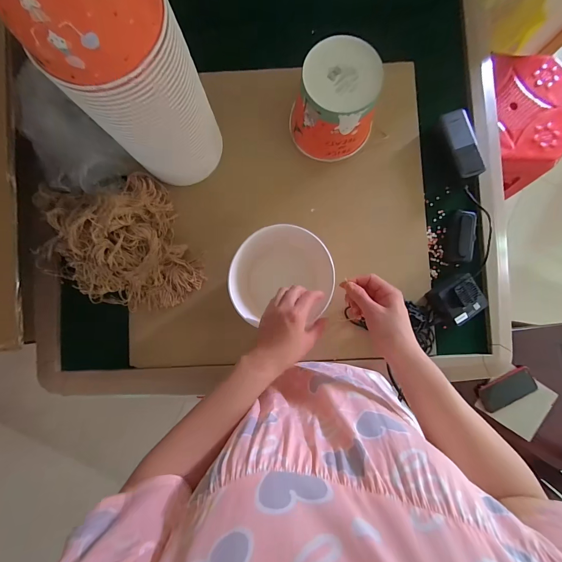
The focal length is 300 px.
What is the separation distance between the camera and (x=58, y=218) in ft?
1.74

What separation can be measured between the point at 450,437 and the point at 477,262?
375 millimetres

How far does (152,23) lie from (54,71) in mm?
112

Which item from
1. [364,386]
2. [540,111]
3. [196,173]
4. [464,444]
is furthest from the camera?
[540,111]

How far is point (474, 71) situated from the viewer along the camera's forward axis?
0.64 meters

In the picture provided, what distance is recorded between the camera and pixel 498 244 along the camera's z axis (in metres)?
0.60

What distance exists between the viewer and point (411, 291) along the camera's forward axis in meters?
0.59

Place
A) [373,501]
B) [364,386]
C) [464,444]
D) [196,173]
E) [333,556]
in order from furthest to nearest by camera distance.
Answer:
[196,173], [364,386], [464,444], [373,501], [333,556]

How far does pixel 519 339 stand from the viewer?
1.00 meters

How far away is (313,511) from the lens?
0.745 ft

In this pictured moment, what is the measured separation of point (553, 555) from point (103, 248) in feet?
2.04

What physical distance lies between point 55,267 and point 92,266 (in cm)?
10.7

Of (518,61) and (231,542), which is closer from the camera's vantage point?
(231,542)

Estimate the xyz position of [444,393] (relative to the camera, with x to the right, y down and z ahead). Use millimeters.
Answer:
(193, 133, 357)

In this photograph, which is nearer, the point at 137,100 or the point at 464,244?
the point at 137,100

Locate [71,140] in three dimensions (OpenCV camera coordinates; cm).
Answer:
(-37.9, -25.5, 54.9)

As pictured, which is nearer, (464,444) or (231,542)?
(231,542)

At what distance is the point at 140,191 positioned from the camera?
0.56m

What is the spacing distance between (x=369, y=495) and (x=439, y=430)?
165 millimetres

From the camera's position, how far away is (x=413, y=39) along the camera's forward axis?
0.72m

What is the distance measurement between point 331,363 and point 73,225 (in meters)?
0.52

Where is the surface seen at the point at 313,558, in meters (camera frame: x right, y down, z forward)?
(0.021, 0.181, 0.197)

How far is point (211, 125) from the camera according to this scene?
1.811ft
